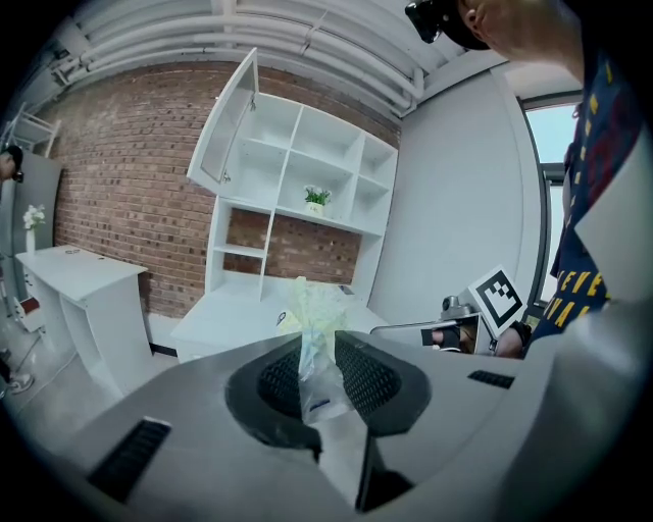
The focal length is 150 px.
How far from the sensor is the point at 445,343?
148 millimetres

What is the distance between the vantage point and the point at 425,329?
0.500 feet

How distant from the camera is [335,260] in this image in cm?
127.2

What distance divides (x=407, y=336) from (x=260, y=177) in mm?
1084

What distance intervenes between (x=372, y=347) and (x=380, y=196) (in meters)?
1.148

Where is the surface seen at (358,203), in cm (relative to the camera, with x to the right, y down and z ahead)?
(25.4, -43.1, 114.6)

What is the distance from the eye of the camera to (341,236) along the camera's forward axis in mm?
1255

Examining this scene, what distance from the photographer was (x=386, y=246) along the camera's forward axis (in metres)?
1.386

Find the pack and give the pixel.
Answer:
(313,317)

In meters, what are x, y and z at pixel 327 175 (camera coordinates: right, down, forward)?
(0.006, -0.552, 0.953)

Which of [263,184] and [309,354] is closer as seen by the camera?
[309,354]

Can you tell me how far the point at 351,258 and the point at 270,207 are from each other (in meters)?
0.821

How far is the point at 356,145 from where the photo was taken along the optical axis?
88.6cm

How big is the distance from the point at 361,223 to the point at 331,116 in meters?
0.774

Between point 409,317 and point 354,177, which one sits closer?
point 354,177

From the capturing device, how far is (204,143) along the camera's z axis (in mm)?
357

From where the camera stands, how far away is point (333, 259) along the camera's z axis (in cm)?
126.3

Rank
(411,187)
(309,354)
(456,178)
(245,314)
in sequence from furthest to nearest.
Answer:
(411,187)
(456,178)
(245,314)
(309,354)
